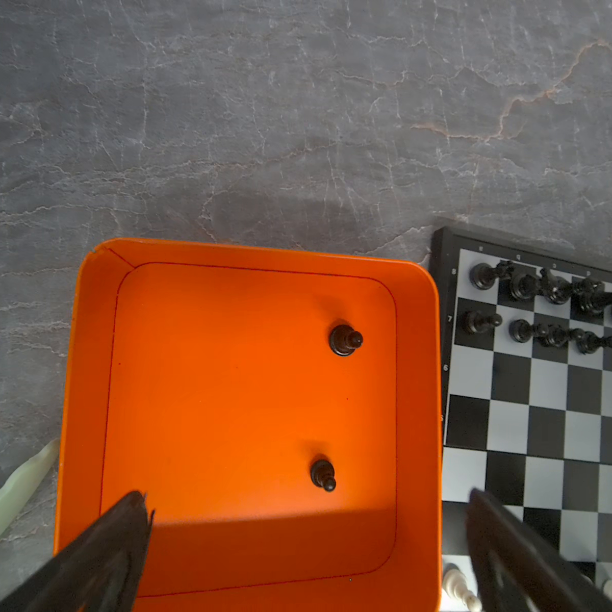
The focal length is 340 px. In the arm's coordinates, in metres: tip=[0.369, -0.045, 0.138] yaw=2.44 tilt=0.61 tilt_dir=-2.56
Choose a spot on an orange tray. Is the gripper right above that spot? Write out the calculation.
Orange tray: at (88, 371)
Spot straight below the gripper: (265, 421)
Error right in the image ≈ -0.091 m
Error up in the image ≈ 0.032 m
Image right, in the arm's axes = (cos(yaw), sin(yaw)) = (cos(2.44), sin(2.44)) = (-0.764, 0.645)
Image up, in the arm's axes = (-sin(yaw), cos(yaw)) = (-0.645, -0.764)
Move = error right × image right + error up × image up = -0.091 × (-0.764, 0.645) + 0.032 × (-0.645, -0.764) = (0.049, -0.083) m
New position = tip + move = (0.369, -0.045) + (0.049, -0.083) = (0.418, -0.128) m
Distance to move = √(0.049² + (-0.083)²) = 0.096 m
Lined up (within 0.02 m)? 0.096 ≥ 0.02, so no
